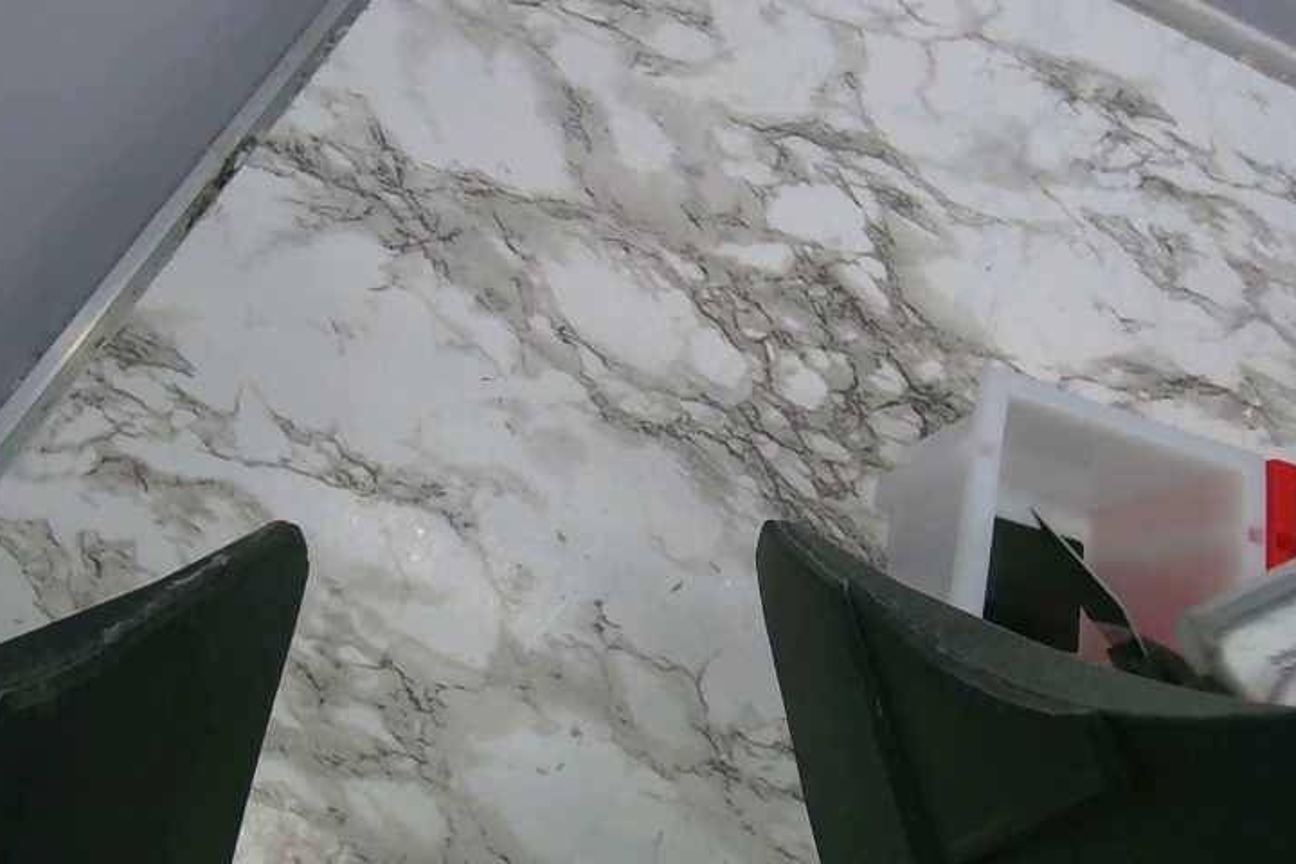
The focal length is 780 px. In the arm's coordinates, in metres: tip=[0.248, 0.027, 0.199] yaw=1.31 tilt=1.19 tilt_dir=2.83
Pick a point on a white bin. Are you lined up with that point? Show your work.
White bin: pixel (1145, 490)
Where the gripper would land if it went straight down: (499, 626)
Error right in the image ≈ 0.276 m
Error up in the image ≈ 0.053 m
Image right, in the arm's axes = (cos(yaw), sin(yaw)) = (cos(1.31), sin(1.31)) = (0.258, 0.966)
Image up, in the arm's axes = (-sin(yaw), cos(yaw)) = (-0.966, 0.258)
Move = error right × image right + error up × image up = 0.276 × (0.258, 0.966) + 0.053 × (-0.966, 0.258) = (0.020, 0.280) m
New position = tip + move = (0.248, 0.027) + (0.020, 0.280) = (0.268, 0.307) m
Distance to move = √(0.020² + 0.280²) = 0.281 m
Lined up (within 0.02 m)? 0.281 ≥ 0.02, so no
